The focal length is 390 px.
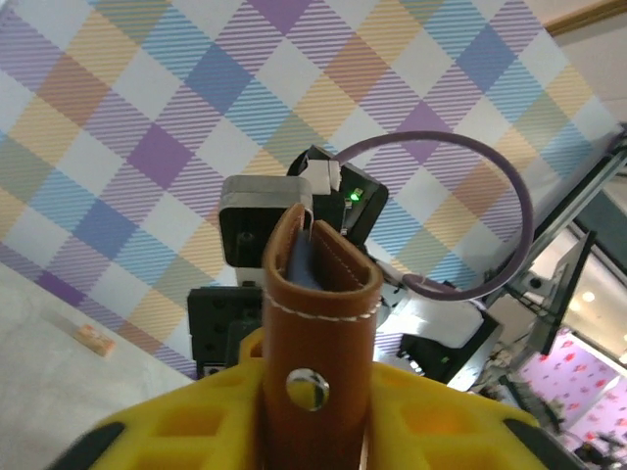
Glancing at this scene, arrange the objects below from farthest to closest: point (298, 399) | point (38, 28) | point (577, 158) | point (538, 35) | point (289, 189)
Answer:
point (577, 158) > point (538, 35) > point (38, 28) > point (289, 189) > point (298, 399)

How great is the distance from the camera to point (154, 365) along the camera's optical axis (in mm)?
699

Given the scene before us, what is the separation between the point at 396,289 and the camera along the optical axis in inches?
13.17

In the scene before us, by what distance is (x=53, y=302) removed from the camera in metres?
0.65

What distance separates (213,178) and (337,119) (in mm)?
261

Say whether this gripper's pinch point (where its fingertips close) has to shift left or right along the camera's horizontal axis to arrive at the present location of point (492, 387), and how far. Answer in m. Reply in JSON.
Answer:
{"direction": "right", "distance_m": 0.290}

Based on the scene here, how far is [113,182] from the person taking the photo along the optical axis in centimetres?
70.7

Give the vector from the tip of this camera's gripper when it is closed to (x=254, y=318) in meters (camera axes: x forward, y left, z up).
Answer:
(0.108, 0.029, -0.008)

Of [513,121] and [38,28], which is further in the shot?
[513,121]

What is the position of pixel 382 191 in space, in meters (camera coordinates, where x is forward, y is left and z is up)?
(0.284, -0.055, 0.033)

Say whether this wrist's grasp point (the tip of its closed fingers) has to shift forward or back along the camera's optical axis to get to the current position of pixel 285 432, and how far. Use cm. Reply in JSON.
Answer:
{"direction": "back", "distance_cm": 2.2}

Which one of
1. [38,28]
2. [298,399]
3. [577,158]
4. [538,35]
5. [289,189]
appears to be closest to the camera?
[298,399]

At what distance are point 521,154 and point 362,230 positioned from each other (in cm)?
66.5

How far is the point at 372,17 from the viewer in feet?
2.27

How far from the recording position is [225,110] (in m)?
0.70

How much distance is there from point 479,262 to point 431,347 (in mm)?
433

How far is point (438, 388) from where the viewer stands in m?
0.07

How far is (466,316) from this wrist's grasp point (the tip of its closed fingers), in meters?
0.39

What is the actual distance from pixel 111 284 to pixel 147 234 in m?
0.13

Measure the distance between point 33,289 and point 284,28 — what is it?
625mm

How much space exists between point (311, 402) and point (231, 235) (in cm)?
11.4

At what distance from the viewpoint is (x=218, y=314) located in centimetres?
20.2

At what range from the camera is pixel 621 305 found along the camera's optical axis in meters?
1.13

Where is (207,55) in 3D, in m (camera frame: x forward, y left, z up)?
(0.673, 0.177, 0.319)

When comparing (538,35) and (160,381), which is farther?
(538,35)

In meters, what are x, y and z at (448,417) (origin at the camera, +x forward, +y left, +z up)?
(0.070, -0.026, -0.033)

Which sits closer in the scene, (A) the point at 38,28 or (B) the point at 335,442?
(B) the point at 335,442
